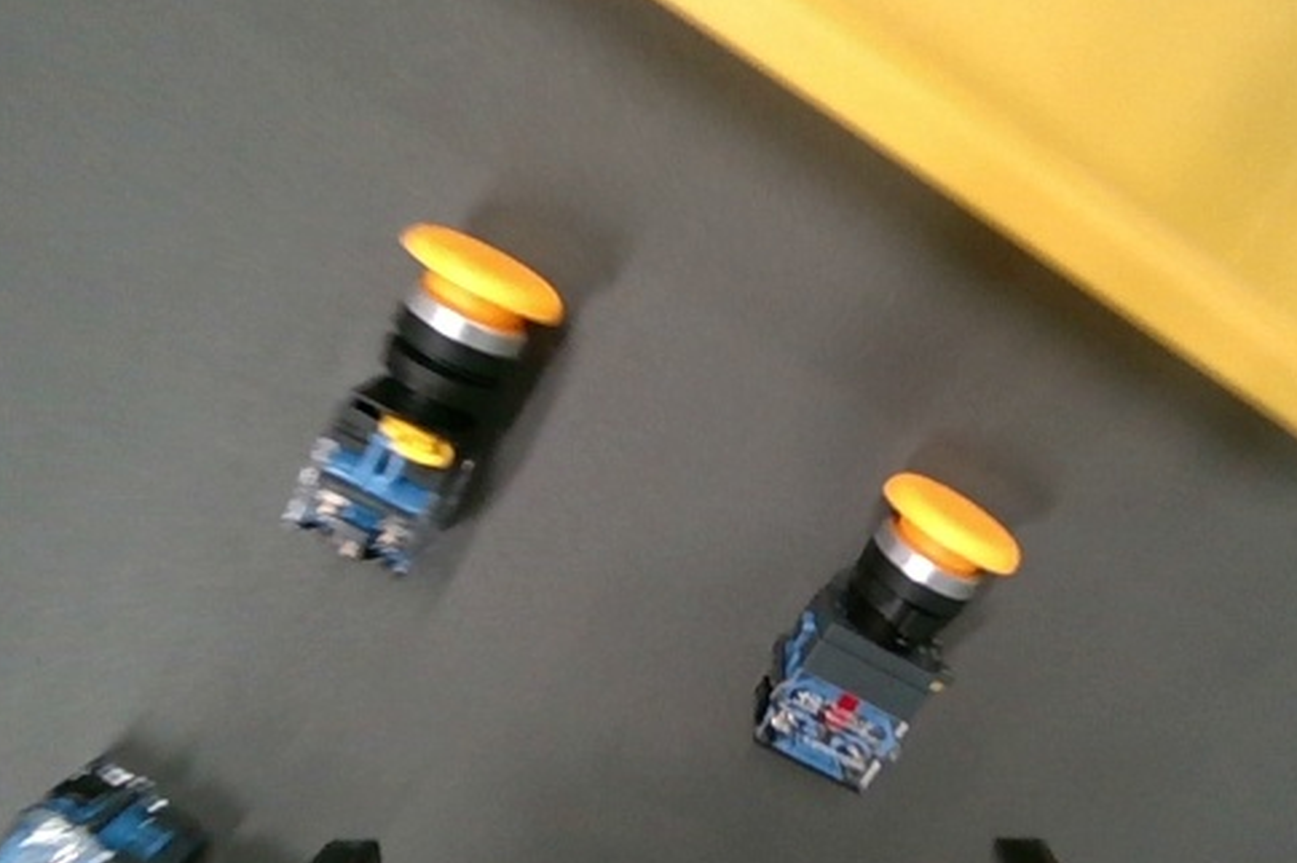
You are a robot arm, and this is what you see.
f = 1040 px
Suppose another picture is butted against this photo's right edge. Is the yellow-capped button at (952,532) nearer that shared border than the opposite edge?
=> yes
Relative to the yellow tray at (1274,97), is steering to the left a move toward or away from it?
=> away from
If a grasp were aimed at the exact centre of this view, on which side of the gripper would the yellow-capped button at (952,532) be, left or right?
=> right
